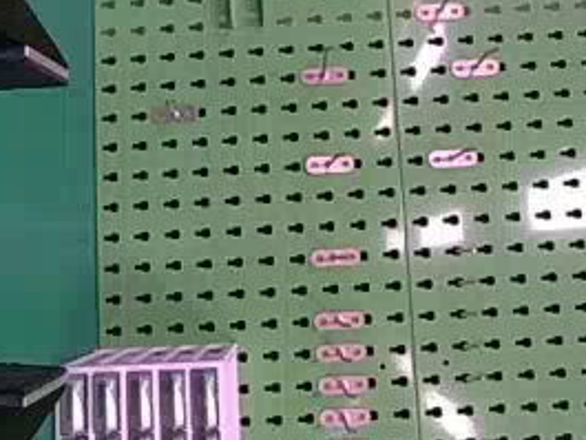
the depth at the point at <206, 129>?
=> 78.0cm
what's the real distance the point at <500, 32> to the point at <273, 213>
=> 48.3cm
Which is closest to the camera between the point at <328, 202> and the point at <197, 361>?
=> The point at <197, 361>
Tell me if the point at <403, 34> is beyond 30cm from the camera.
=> Yes
